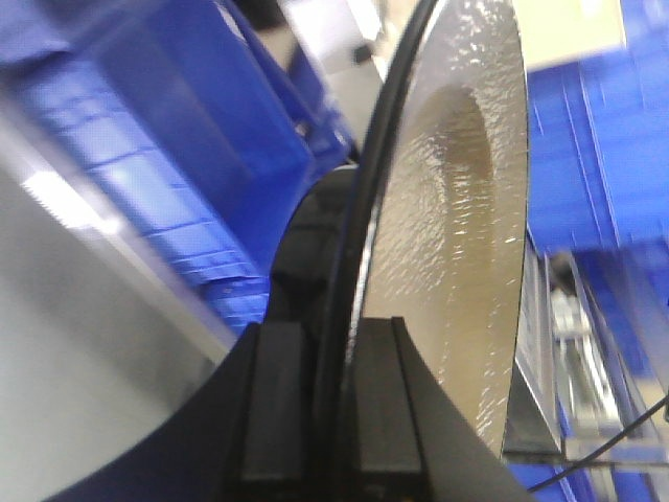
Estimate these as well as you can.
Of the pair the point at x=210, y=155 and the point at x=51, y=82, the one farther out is the point at x=210, y=155.
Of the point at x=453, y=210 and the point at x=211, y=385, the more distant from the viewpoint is the point at x=453, y=210.
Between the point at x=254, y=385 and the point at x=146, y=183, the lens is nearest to the point at x=254, y=385.
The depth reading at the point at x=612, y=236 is 41.5 in.
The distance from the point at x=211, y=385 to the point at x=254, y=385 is 0.3 in.
